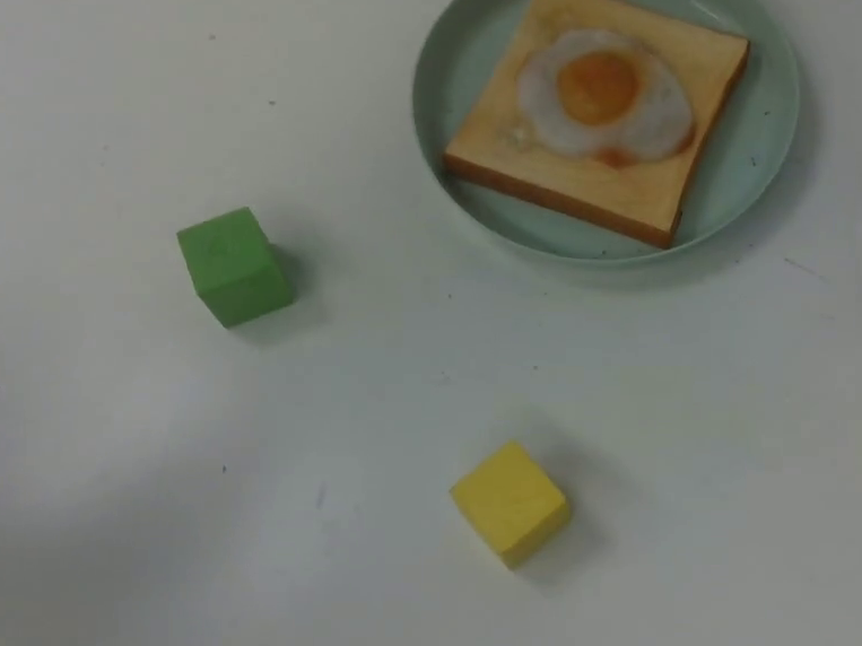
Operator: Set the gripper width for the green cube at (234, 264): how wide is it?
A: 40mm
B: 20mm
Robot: A: 40mm
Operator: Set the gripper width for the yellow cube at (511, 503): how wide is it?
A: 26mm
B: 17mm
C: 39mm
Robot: C: 39mm
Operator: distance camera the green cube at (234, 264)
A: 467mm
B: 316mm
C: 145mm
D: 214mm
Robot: A: 467mm
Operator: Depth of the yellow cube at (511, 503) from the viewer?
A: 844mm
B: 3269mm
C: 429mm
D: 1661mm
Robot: C: 429mm
